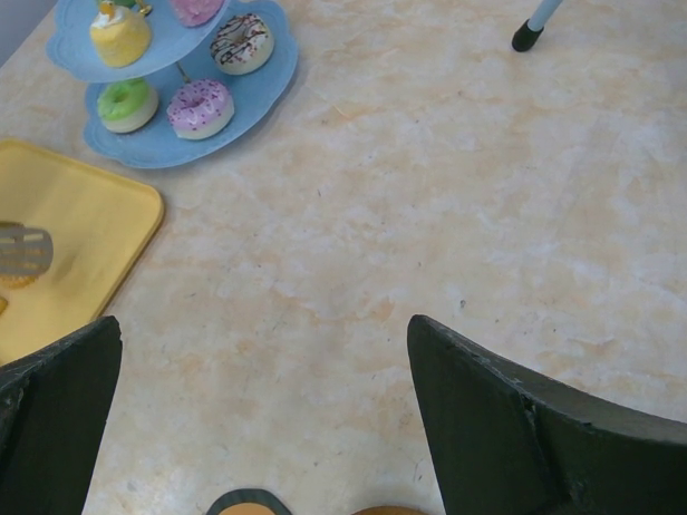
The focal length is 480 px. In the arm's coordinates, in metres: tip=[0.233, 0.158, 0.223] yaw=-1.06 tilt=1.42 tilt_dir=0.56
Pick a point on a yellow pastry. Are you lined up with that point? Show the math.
Yellow pastry: at (121, 32)
Where the gripper would land if it went straight down: (364, 448)
Error right in the image ≈ -0.167 m
Error up in the image ≈ 0.336 m
Image right, in the arm's axes = (cos(yaw), sin(yaw)) = (cos(-1.06), sin(-1.06)) = (0.489, -0.872)
Image up, in the arm's axes = (-sin(yaw), cos(yaw)) = (0.872, 0.489)
Move = error right * image right + error up * image up = -0.167 * (0.489, -0.872) + 0.336 * (0.872, 0.489) = (0.211, 0.310) m
Goal = tip + move = (0.233, 0.158) + (0.211, 0.310) = (0.444, 0.468) m
Distance to move = sqrt(0.211^2 + 0.310^2) = 0.375 m
Lined up (within 0.02 m)? 0.375 >= 0.02, so no
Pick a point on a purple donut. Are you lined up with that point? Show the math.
Purple donut: at (199, 100)
Where the gripper would land if it went straight down: (364, 448)
Error right in the image ≈ -0.130 m
Error up in the image ≈ 0.330 m
Image right, in the arm's axes = (cos(yaw), sin(yaw)) = (cos(-1.06), sin(-1.06)) = (0.489, -0.872)
Image up, in the arm's axes = (-sin(yaw), cos(yaw)) = (0.872, 0.489)
Move = error right * image right + error up * image up = -0.130 * (0.489, -0.872) + 0.330 * (0.872, 0.489) = (0.224, 0.275) m
Goal = tip + move = (0.233, 0.158) + (0.224, 0.275) = (0.457, 0.433) m
Distance to move = sqrt(0.224^2 + 0.275^2) = 0.355 m
Lined up (within 0.02 m)? 0.355 >= 0.02, so no
